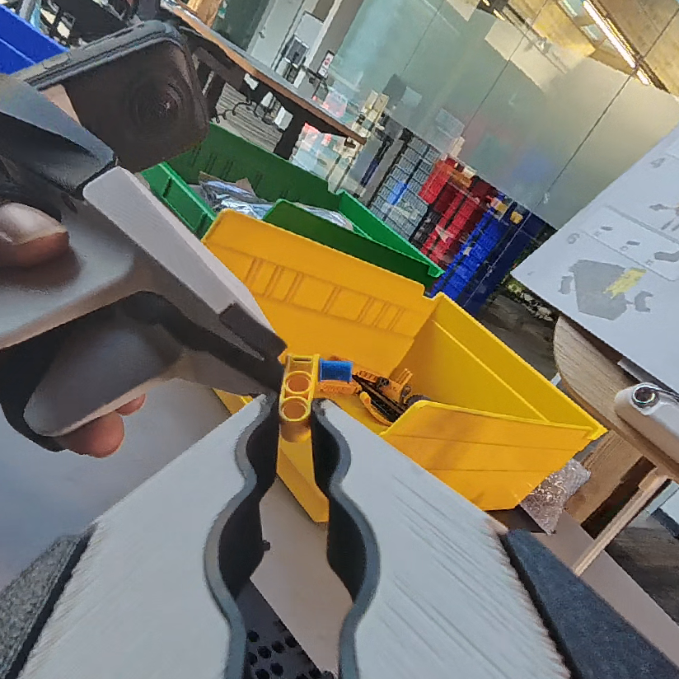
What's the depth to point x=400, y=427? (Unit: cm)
roughly 35.2 cm
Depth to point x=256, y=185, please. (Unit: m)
roughly 0.852 m
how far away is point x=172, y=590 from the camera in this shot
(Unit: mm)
roughly 80 mm
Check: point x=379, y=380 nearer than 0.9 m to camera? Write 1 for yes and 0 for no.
1
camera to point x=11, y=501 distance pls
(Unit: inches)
roughly 10.5 in
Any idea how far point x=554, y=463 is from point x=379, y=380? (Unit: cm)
roughly 17.4 cm
